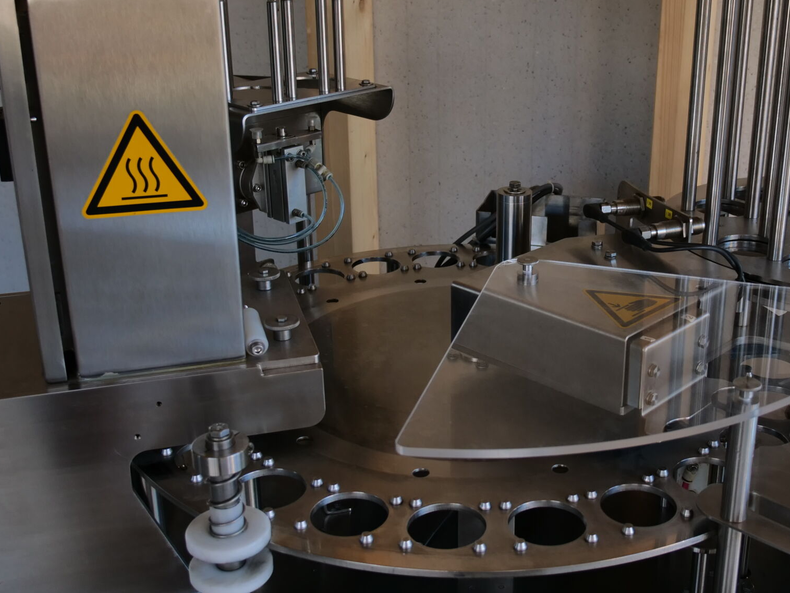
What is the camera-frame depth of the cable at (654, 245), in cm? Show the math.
Edge pixels: (583, 213), (743, 272)
Real size across the line of sight ≈ 17.1 cm
Size in the image = √((743 − 583)² + (272 − 213)²) = 171 px
Focal length ≈ 1080 px
Distance from the camera = focal length × real size ÷ size in the image = 1080 × 17.1 ÷ 171 = 108.0 cm
